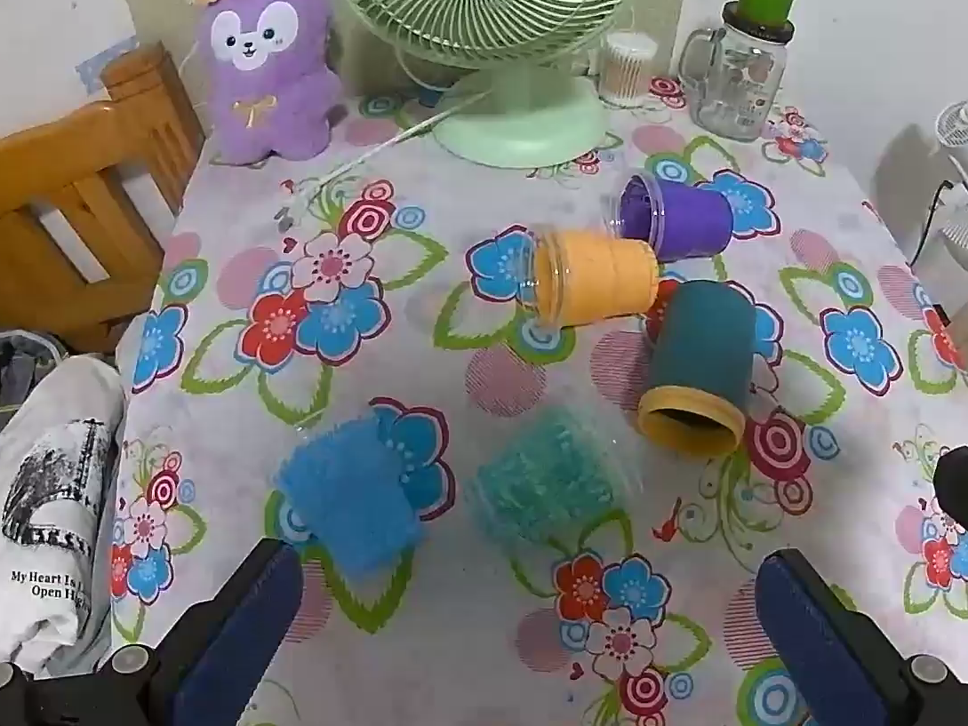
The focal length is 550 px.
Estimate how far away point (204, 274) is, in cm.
41.2
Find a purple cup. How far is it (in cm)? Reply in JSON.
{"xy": [680, 219], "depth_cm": 37.2}
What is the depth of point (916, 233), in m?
0.678
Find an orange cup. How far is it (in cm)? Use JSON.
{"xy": [587, 275], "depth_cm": 33.3}
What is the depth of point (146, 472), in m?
0.326
